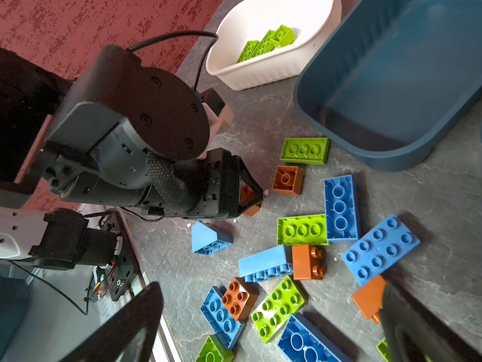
If I put my fingers on the right side of the orange-brown brick near column 368, row 297, from the camera's view, are they between the orange-brown brick near column 368, row 297 and the orange-brown lego near column 239, row 298?
no
If a robot asked for the rightmost of the orange-brown brick near column 368, row 297 and the orange-brown lego near column 239, row 298 picked the orange-brown brick near column 368, row 297, did it make a mistake?
no
